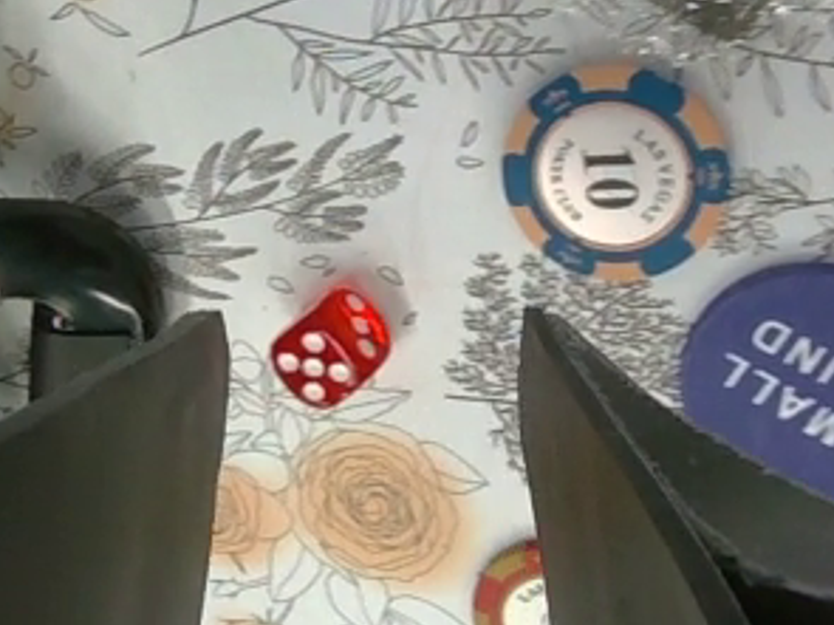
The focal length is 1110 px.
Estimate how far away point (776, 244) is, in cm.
19.4
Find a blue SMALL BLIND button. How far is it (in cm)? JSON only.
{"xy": [821, 380], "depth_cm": 19.7}
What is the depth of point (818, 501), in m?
0.085
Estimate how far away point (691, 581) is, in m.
0.071
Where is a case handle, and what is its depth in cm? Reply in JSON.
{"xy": [9, 270], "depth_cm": 21.8}
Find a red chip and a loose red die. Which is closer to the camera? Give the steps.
Red chip: pixel (518, 615), depth ≈ 23.6 cm
Loose red die: pixel (329, 343), depth ≈ 21.5 cm
Depths: 21.5 < 23.6
Answer: loose red die
